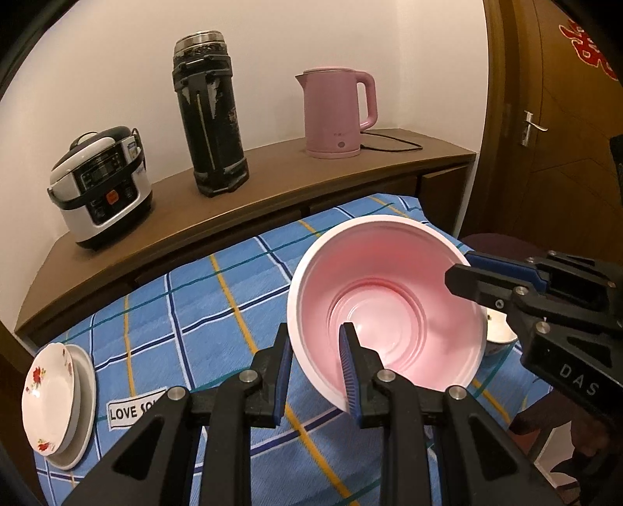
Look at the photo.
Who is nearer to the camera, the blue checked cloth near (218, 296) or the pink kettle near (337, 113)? the blue checked cloth
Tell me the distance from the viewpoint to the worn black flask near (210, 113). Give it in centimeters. ~31.4 centimeters
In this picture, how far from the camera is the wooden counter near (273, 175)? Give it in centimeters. ~47.4 centimeters
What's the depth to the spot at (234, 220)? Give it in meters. ~0.379 meters
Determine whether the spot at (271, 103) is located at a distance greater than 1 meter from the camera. no
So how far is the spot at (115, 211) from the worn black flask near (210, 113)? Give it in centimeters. ~24.3 centimeters
